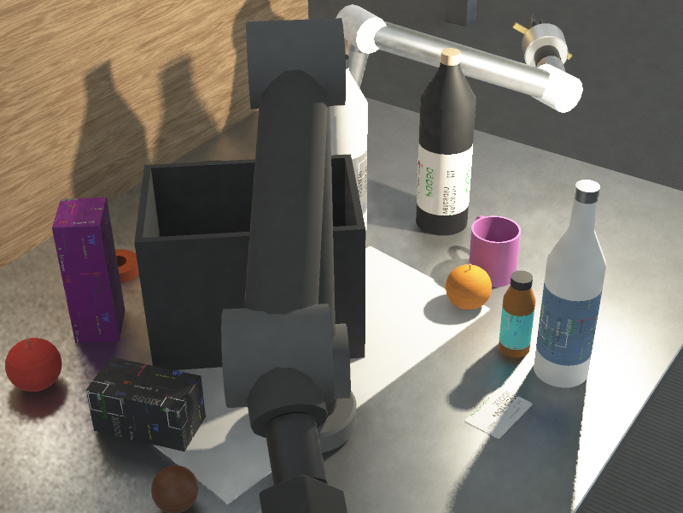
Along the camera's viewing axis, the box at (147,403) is 130 centimetres out.
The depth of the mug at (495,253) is 159 centimetres.
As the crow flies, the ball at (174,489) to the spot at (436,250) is 66 centimetres.
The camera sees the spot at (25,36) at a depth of 157 centimetres.
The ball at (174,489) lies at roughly 122 centimetres from the camera.
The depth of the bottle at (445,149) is 165 centimetres.
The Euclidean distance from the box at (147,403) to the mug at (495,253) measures 59 centimetres.
